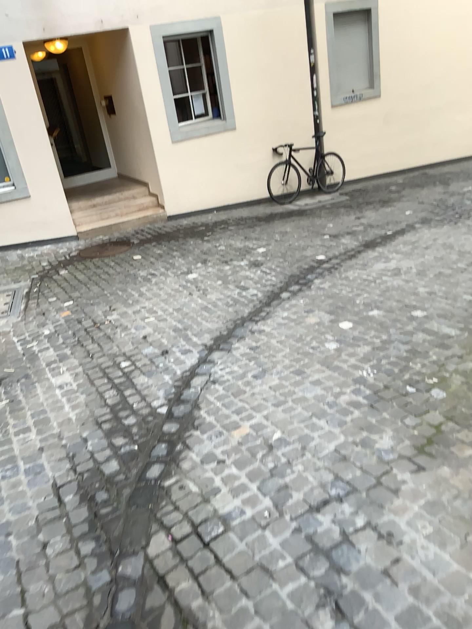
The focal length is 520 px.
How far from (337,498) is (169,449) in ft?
3.01

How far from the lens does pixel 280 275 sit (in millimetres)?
4789

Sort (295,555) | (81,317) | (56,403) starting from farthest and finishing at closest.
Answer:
1. (81,317)
2. (56,403)
3. (295,555)

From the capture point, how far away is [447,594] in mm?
1625

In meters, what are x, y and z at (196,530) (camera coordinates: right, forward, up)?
(-0.15, 2.07, -0.88)

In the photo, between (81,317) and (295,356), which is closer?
(295,356)

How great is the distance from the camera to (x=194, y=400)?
10.1 ft

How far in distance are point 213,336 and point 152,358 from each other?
48cm

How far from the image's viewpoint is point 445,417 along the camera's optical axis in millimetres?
2461

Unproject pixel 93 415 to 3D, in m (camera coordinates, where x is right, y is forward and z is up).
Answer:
(-0.83, 3.08, -0.63)

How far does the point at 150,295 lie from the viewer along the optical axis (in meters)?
4.75

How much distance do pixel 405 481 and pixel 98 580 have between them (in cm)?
126

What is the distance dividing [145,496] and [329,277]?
278 cm

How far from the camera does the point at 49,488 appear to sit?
2451 mm

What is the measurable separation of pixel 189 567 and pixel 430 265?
136 inches

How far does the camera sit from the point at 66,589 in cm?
195

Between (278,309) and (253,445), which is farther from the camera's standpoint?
(278,309)

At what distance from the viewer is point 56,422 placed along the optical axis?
3.04 metres

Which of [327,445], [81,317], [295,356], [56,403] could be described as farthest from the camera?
[81,317]

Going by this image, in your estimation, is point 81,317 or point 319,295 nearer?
point 319,295

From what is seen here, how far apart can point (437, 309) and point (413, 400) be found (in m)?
1.16

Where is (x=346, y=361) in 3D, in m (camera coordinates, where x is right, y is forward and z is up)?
(0.71, 3.34, -0.34)

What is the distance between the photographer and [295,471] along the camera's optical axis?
232 centimetres
